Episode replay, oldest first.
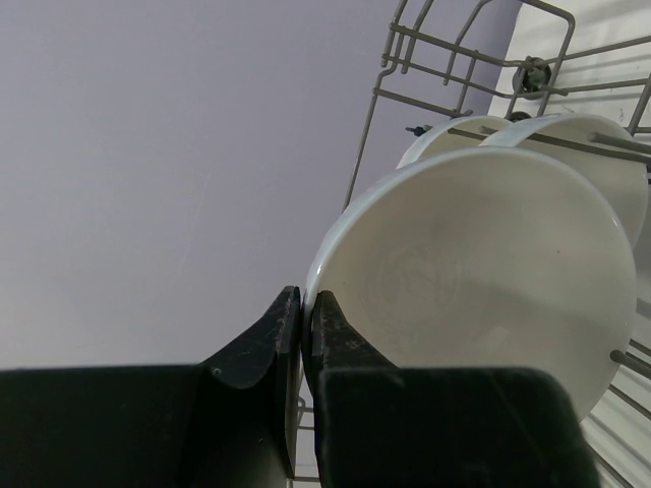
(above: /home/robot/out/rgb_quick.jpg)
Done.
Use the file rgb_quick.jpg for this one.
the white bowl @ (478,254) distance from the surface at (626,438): 16.7 centimetres
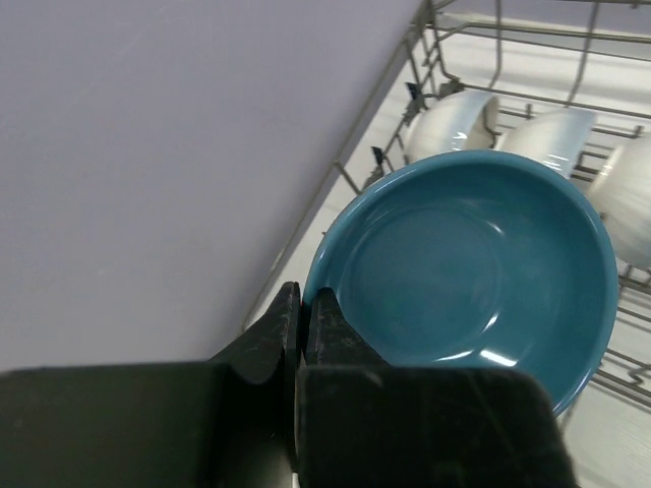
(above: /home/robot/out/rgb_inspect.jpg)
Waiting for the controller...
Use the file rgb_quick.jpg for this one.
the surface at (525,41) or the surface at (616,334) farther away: the surface at (525,41)
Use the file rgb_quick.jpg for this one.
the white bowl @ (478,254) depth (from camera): 15.9 centimetres
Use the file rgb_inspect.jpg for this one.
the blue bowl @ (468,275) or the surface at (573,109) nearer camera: the blue bowl @ (468,275)
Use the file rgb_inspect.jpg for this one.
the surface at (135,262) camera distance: 38.8 centimetres
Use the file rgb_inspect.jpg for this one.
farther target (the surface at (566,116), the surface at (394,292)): the surface at (566,116)
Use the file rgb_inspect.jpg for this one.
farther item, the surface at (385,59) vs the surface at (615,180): the surface at (385,59)
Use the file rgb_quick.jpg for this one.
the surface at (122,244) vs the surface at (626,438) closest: the surface at (626,438)
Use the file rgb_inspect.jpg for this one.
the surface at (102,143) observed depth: 31.8 centimetres
